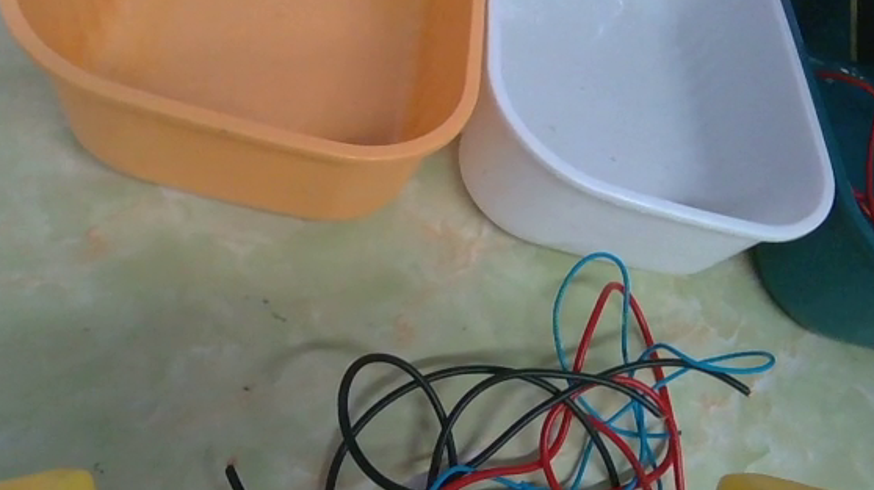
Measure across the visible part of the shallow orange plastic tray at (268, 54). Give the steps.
Physical span ~ 15.0 cm
Edge pixels: (33, 58), (480, 58)
Span in the image = 480 - 33 = 447 px
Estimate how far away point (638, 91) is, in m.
0.35
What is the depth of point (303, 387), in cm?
22.6
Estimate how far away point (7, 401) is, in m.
0.20
